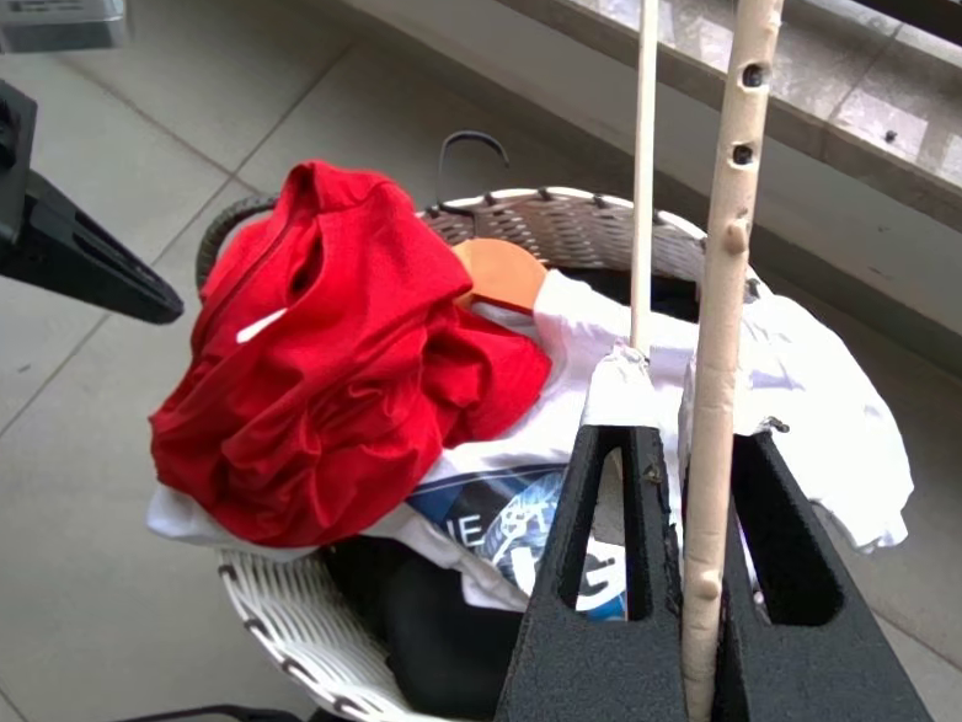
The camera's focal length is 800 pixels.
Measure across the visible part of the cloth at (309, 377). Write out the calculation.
Real size ≈ 20.7 cm
Edge pixels: (179, 491), (452, 254)
Size in pixels = √((452 − 179)² + (491 − 254)²) = 362 px
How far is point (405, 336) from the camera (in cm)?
42.3
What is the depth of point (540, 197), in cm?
52.2
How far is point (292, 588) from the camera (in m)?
0.518
